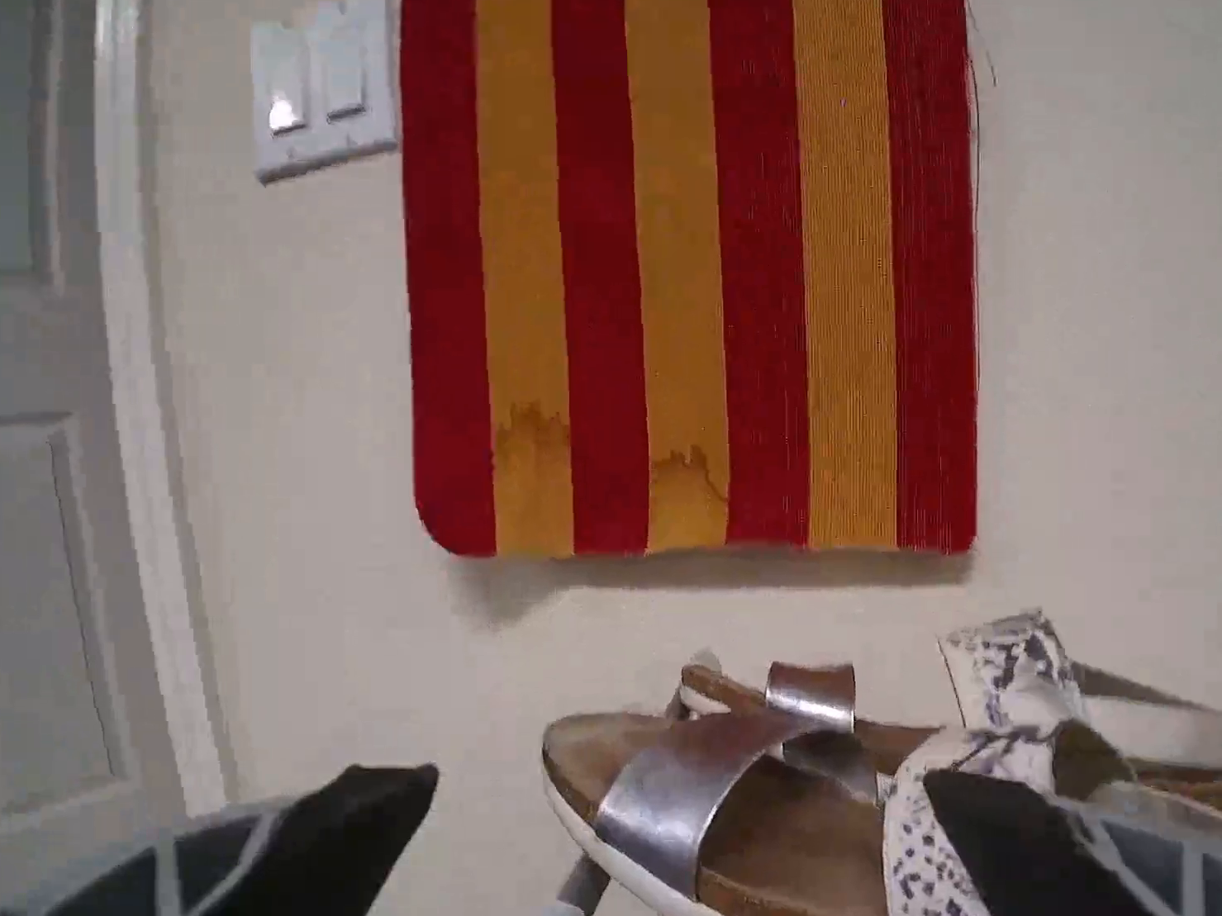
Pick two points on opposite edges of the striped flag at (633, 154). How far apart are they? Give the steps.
Physical size ≈ 32.9 cm
Endpoints: (404, 157), (971, 150)
Apparent size = sqrt((971 - 404)^2 + (157 - 150)^2) = 567 px
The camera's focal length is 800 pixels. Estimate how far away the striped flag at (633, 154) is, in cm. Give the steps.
Depth = focal length * physical size / apparent size = 800 * 32.9 / 567 = 46.4 cm
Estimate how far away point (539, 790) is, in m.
0.542
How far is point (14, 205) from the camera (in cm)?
101.9
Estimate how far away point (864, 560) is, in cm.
47.2
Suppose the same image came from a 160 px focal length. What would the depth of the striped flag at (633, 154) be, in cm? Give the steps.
Depth = focal length * physical size / apparent size = 160 * 32.9 / 567 = 9.3 cm
